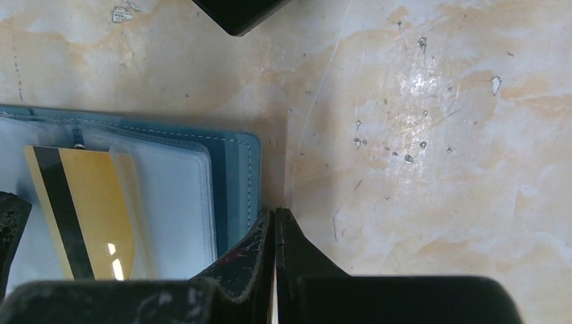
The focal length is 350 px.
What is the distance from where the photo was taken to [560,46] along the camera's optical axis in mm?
116

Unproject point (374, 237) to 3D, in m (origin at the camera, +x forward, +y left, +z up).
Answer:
(0.150, -0.038, -0.033)

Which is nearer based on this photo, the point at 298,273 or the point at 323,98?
the point at 298,273

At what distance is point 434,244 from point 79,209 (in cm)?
15.2

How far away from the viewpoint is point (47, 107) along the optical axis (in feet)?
0.480

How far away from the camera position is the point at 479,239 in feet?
0.474

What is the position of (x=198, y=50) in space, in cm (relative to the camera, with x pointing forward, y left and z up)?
(13.1, 3.3, 4.2)

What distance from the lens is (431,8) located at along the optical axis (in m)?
0.117

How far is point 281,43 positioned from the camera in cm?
12.7

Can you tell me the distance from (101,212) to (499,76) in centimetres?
16.3

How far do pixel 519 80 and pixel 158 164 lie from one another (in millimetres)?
134

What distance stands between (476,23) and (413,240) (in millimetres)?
87

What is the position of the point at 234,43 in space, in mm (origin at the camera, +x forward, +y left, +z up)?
(129, 19, 44)

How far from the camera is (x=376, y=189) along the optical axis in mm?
142

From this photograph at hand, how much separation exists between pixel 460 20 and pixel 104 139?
0.139 metres

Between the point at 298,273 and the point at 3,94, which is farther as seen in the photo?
the point at 3,94

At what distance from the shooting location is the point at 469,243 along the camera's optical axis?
14.6cm

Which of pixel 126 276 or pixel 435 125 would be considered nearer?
pixel 435 125

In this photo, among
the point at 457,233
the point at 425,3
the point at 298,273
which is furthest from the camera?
the point at 457,233

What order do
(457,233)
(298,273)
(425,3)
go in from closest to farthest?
1. (298,273)
2. (425,3)
3. (457,233)

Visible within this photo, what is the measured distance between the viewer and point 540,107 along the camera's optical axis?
124 mm

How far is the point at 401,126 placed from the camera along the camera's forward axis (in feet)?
0.433

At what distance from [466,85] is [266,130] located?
0.075 meters
